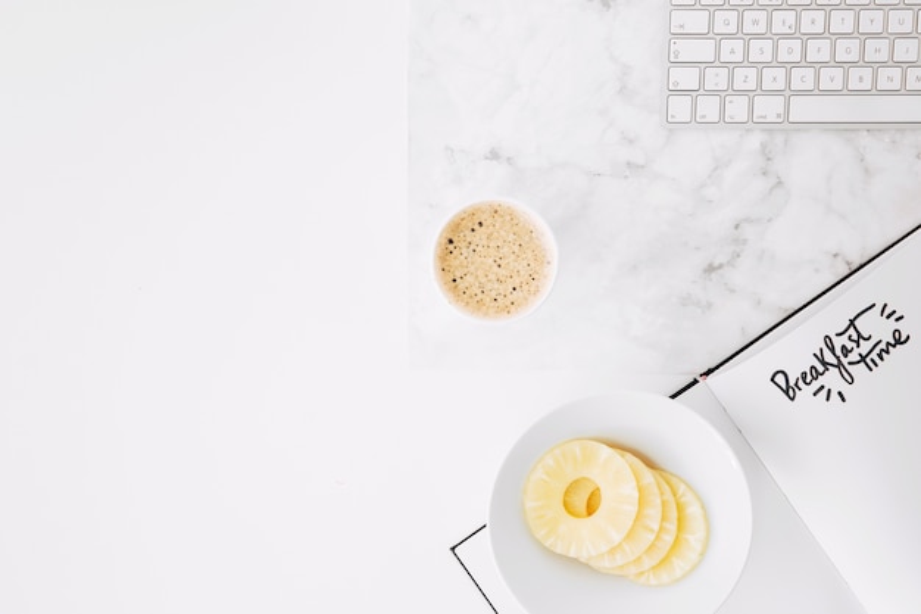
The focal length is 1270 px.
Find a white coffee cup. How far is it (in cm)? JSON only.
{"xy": [495, 259], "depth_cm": 81.7}
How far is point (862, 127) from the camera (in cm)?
81.0
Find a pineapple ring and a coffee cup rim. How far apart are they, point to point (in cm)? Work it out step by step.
Pineapple ring: at (578, 499), depth ~ 80.4 cm
Coffee cup rim: at (545, 237), depth ~ 80.7 cm
Gap in the image plane ~ 16.8 cm
Depth gap = 80.7 - 80.4 = 0.3 cm
Straight-line distance = sqrt(gap in the image plane**2 + depth gap**2) = sqrt(16.8**2 + 0.3**2) = 16.8 cm
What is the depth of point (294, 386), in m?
0.865
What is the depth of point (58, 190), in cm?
87.2
